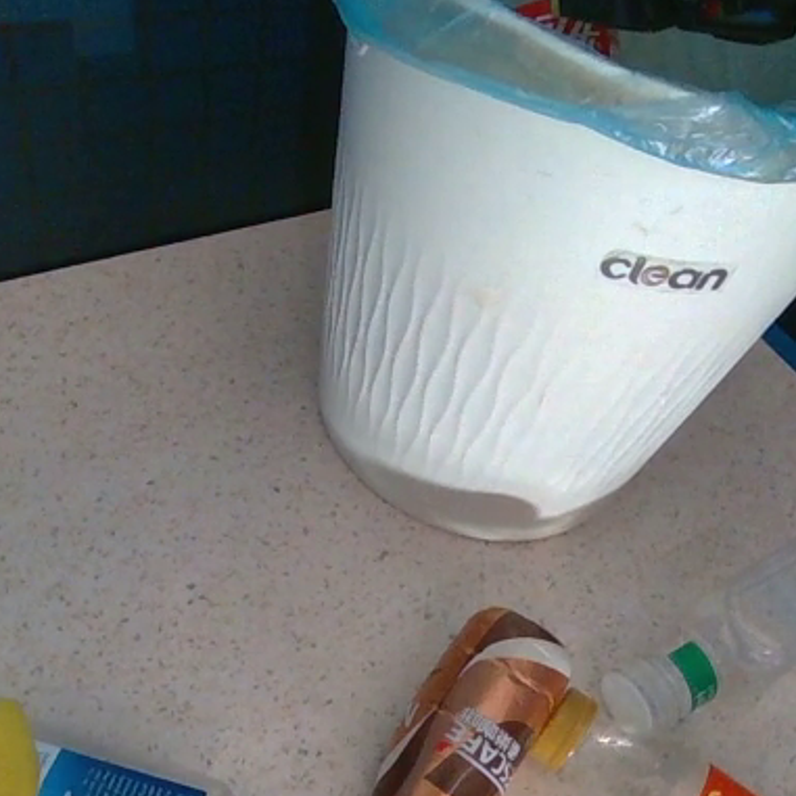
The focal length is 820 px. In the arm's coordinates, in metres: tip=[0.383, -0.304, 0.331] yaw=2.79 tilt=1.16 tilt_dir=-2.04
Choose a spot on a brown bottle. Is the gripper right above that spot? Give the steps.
Brown bottle: at (469, 755)
Going straight down, the gripper lands: below the picture
Offset right in the picture ≈ 0.085 m
Offset up in the picture ≈ 0.088 m
Picture right, in the arm's axes = (cos(yaw), sin(yaw)) = (cos(2.79), sin(2.79)) = (-0.939, 0.344)
Picture up, in the arm's axes = (-sin(yaw), cos(yaw)) = (-0.344, -0.939)
Move = offset right × picture right + offset up × picture up = 0.085 × (-0.939, 0.344) + 0.088 × (-0.344, -0.939) = (-0.110, -0.053) m
Goal = tip + move = (0.383, -0.304) + (-0.110, -0.053) = (0.273, -0.357) m
Distance to move = √((-0.110)² + (-0.053)²) = 0.122 m
Lined up (within 0.02 m)? 0.122 ≥ 0.02, so no
